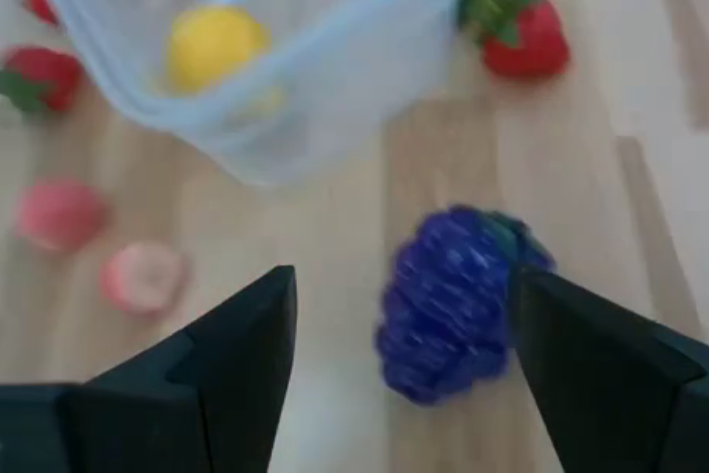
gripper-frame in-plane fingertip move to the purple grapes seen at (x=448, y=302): 2 centimetres right, 2 centimetres down
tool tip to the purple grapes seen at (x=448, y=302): 4 centimetres
